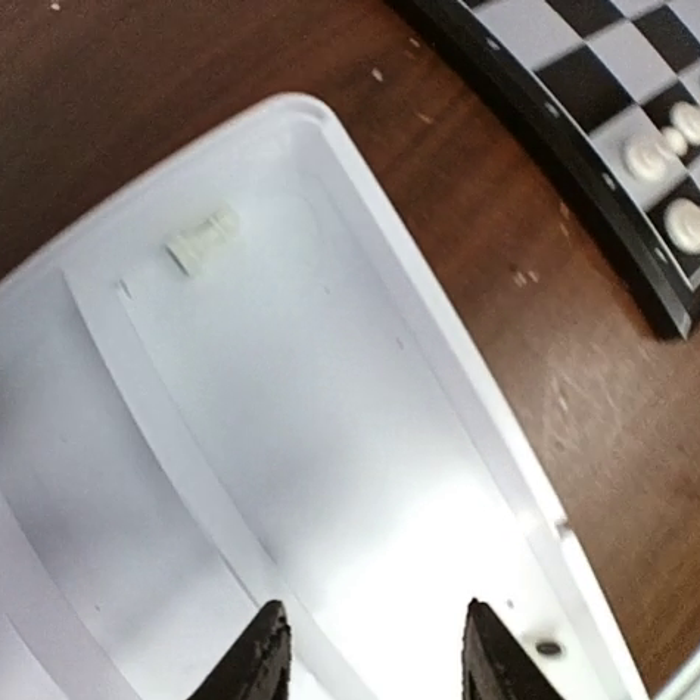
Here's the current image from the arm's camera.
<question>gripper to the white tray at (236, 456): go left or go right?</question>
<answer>left</answer>
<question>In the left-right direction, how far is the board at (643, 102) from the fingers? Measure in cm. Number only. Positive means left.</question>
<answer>-10.0</answer>
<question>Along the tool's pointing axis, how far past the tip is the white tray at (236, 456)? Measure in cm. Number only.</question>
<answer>6.3</answer>
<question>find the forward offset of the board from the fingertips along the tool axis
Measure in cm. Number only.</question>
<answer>11.7</answer>
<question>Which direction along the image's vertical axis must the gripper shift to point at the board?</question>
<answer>up</answer>
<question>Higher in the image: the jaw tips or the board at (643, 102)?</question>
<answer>the board at (643, 102)</answer>
